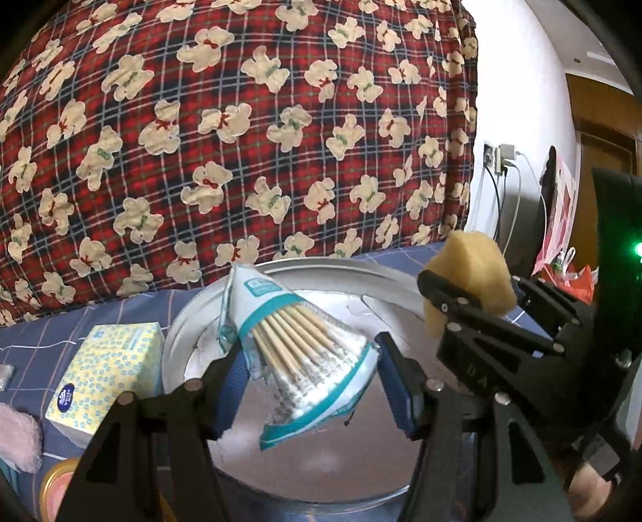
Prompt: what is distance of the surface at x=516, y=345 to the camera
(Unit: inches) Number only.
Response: 3.2

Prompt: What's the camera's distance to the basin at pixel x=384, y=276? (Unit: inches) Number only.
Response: 11.6

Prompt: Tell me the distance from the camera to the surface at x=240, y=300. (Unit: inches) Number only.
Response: 4.3

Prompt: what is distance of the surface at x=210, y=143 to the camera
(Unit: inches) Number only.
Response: 10.9

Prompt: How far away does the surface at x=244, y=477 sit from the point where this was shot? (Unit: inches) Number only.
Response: 5.0

